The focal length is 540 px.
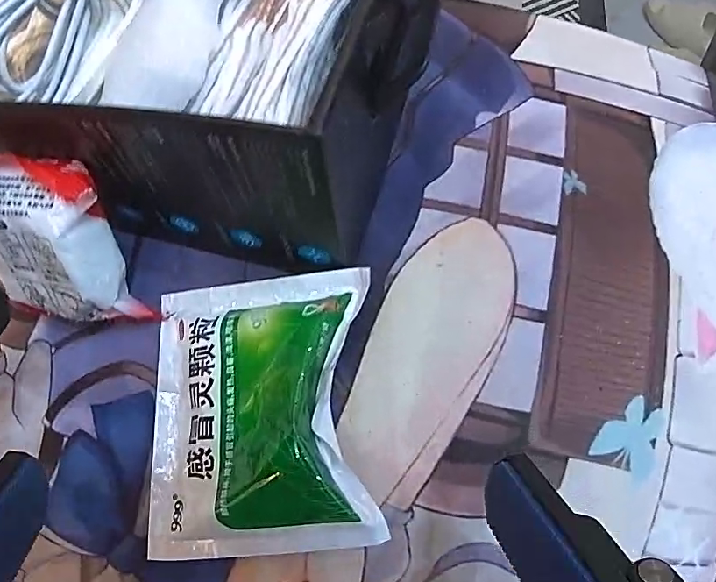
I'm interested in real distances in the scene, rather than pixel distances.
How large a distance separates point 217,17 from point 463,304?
0.393ft

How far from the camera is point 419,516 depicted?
142 millimetres

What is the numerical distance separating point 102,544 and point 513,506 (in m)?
0.12

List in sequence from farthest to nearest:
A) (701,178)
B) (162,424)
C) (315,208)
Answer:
(701,178), (162,424), (315,208)

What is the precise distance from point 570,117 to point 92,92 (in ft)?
0.59

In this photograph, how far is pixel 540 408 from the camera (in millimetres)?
152

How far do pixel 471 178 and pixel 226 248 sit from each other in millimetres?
88

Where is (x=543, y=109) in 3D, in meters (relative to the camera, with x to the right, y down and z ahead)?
(0.075, -0.071, 0.196)

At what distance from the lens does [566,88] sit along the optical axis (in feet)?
0.66

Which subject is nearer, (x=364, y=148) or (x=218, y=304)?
(x=364, y=148)

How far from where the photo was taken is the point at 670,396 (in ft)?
0.49

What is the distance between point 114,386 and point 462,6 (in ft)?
0.71

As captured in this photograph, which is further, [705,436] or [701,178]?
[701,178]

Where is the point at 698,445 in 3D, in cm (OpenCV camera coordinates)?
(11.2, 4.7, 14.4)

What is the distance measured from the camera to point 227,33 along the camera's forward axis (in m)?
0.15

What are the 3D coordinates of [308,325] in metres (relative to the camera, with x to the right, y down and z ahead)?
(-0.013, 0.010, 0.148)

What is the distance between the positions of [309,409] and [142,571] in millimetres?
74

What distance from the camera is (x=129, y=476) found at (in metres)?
0.15

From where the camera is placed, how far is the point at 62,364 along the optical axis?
0.541 feet

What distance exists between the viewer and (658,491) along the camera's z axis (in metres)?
0.14

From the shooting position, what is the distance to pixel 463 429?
152 mm

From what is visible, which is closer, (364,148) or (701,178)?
(364,148)

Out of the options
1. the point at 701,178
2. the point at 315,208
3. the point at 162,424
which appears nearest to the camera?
the point at 315,208
